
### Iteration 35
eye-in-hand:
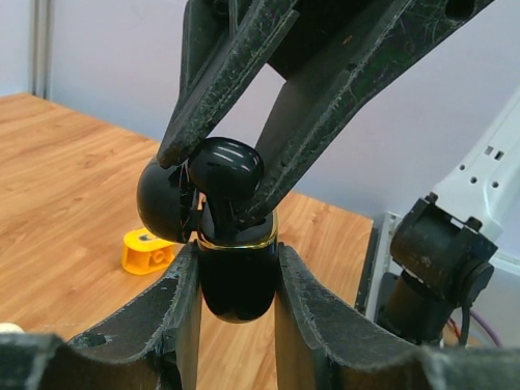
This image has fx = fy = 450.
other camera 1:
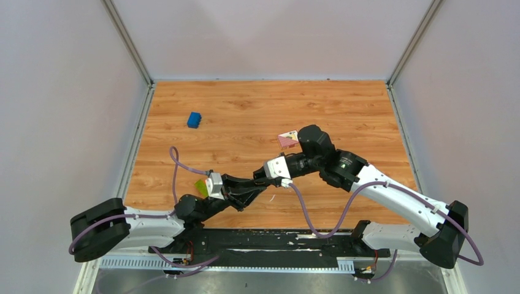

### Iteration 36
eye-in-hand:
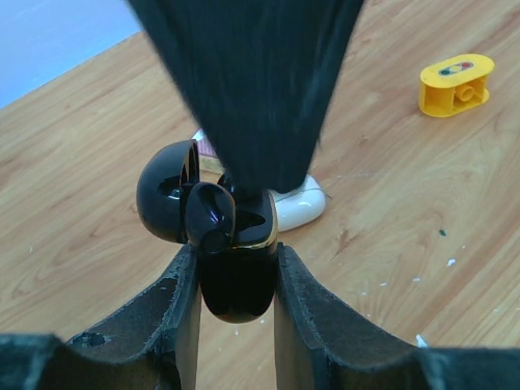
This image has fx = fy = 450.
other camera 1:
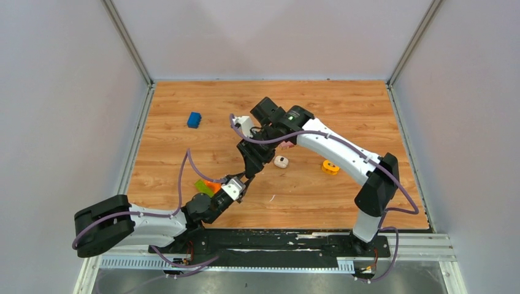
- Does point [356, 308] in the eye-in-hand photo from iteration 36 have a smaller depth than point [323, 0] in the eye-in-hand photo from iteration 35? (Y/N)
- N
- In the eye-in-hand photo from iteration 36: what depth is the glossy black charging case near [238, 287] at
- 12.2 centimeters
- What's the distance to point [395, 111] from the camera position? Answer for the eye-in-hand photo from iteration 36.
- 41.7 centimeters
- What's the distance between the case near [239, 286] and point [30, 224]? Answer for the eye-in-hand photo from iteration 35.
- 45.6 centimeters
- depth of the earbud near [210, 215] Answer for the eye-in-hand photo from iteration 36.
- 11.0 centimeters
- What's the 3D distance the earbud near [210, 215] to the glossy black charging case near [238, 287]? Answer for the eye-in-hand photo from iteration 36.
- 2.4 centimeters
